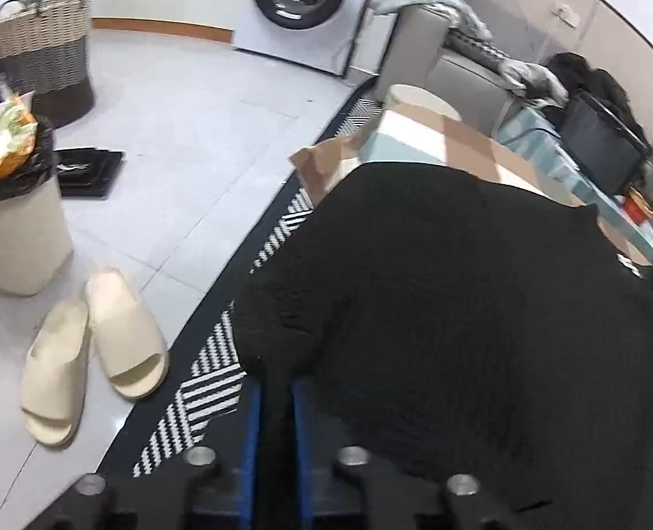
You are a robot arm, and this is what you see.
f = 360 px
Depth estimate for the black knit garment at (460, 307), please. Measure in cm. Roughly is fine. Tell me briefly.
It's roughly 19 cm from the lens.
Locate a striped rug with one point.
(203, 389)
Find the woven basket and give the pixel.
(43, 51)
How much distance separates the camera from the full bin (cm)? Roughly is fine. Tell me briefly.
The depth is 48 cm.
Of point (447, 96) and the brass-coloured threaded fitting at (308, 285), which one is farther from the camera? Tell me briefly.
I can't spot any brass-coloured threaded fitting.
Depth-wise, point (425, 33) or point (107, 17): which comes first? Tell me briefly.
Looks like point (425, 33).
